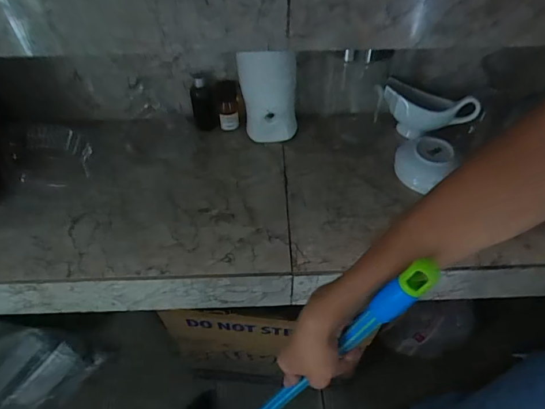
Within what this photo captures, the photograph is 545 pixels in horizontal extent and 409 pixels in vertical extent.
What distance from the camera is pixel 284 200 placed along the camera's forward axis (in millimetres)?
583

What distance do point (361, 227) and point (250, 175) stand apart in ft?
0.617

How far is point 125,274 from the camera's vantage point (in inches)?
19.75

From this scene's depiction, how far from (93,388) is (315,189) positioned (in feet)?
3.215

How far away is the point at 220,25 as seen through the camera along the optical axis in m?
0.432

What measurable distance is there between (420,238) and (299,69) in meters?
0.406

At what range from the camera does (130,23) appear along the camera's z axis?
1.367ft

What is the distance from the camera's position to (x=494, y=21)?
0.428 metres

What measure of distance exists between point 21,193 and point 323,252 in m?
0.433

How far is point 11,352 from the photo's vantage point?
115.3 centimetres

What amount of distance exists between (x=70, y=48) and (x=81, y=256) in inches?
9.88

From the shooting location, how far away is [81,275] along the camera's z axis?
0.501m

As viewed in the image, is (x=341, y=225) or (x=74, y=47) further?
(x=341, y=225)

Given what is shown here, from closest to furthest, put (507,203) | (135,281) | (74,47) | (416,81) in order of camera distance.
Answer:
(507,203)
(74,47)
(135,281)
(416,81)

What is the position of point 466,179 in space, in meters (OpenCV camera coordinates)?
(0.145, -0.018, 0.301)

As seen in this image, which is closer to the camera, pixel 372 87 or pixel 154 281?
pixel 154 281

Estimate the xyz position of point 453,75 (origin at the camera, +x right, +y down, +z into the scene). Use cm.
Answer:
(29.5, -21.0, 65.9)

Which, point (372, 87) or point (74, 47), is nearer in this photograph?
point (74, 47)

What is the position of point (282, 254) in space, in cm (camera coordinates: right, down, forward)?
(1.3, 6.4, 52.0)

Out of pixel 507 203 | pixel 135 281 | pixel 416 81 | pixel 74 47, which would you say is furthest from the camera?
pixel 416 81

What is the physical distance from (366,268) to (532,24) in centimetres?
33.0

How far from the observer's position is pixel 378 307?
348 millimetres

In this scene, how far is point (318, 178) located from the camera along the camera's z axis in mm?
609
